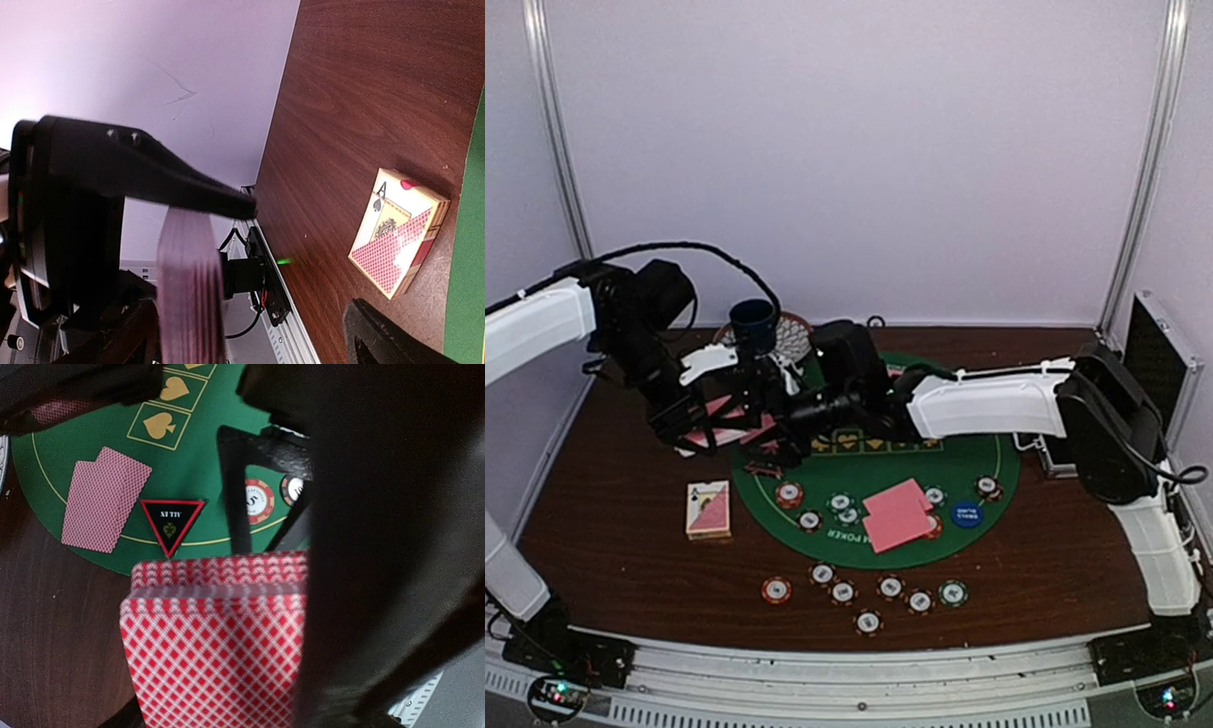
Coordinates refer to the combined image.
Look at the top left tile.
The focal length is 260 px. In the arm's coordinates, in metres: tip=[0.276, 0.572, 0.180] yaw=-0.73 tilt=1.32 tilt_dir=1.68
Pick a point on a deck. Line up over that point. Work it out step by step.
Deck: at (391, 236)
Where the gripper would land: (449, 270)
Offset right in the image: about -0.040 m
Offset up in the image: about 0.033 m
Image right, in the arm's axes = (cos(yaw), sin(yaw)) = (cos(-0.73), sin(-0.73)) = (0.745, -0.667)
Image up, in the arm's axes = (-sin(yaw), cos(yaw)) = (0.667, 0.745)
Move = offset right * image right + offset up * image up = -0.040 * (0.745, -0.667) + 0.033 * (0.667, 0.745) = (-0.008, 0.051) m
New position = tip + move = (0.276, 0.572) + (-0.008, 0.051) = (0.268, 0.623) m
Length of the move = sqrt((-0.008)^2 + 0.051^2) = 0.052 m
Lined up to begin with (within 0.02 m)? 0.052 >= 0.02, so no
